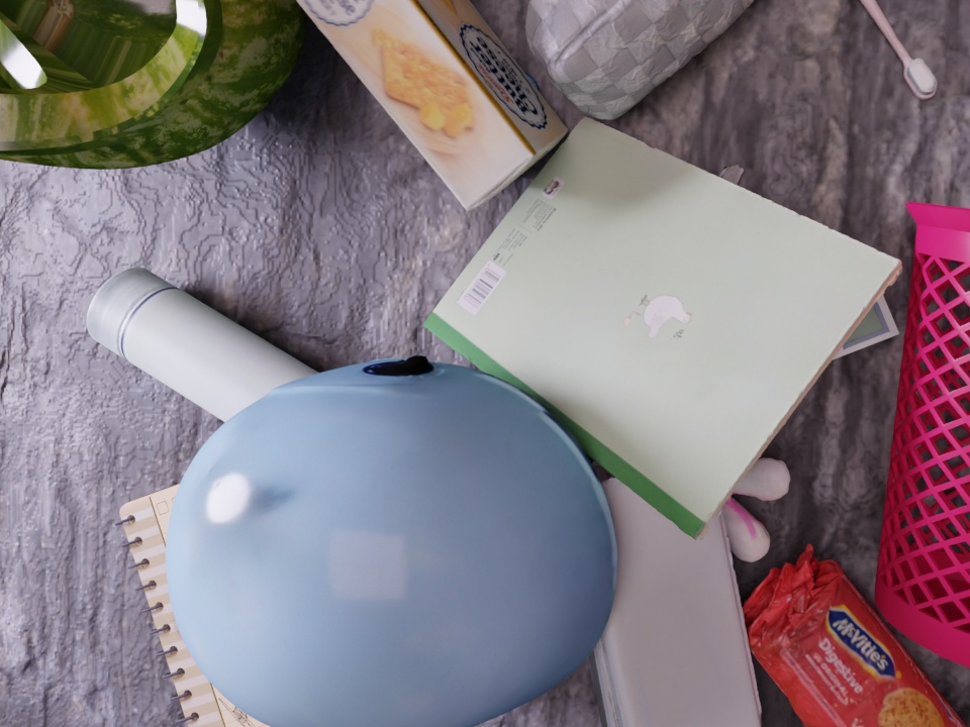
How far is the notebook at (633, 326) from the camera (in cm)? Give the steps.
Endpoints: (521, 194), (799, 405)
Physical size ≈ 20.8 cm
Size in pixels = √((799 - 521)² + (405 - 194)²) = 349 px
Focal length ≈ 930 px
Distance from the camera = focal length · physical size / size in pixels = 930 · 20.8 / 349 = 55.4 cm
